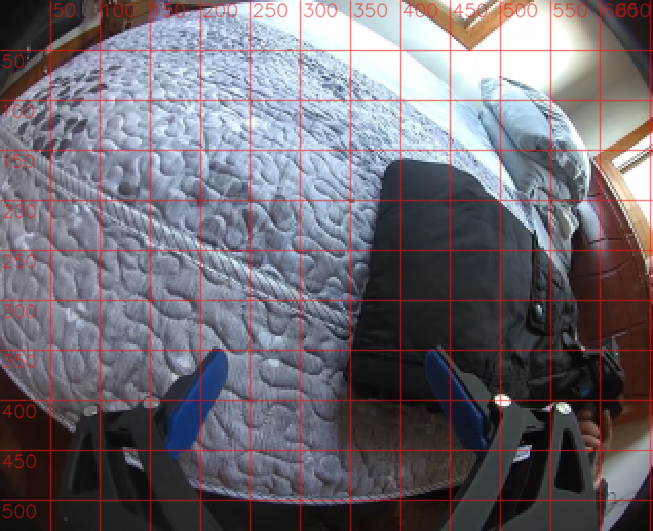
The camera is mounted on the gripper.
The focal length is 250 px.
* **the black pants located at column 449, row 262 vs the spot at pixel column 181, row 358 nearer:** the spot at pixel column 181, row 358
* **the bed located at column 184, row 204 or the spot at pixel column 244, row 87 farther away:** the spot at pixel column 244, row 87
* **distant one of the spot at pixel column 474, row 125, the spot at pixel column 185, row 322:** the spot at pixel column 474, row 125
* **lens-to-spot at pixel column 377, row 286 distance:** 0.156 m
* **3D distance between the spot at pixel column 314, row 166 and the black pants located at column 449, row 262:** 0.133 m
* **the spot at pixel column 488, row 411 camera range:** 0.063 m
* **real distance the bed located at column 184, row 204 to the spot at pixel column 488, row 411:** 0.185 m
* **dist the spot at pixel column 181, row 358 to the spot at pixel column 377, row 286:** 0.123 m
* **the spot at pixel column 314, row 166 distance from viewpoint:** 0.199 m
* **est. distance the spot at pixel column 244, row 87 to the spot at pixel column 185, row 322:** 0.241 m
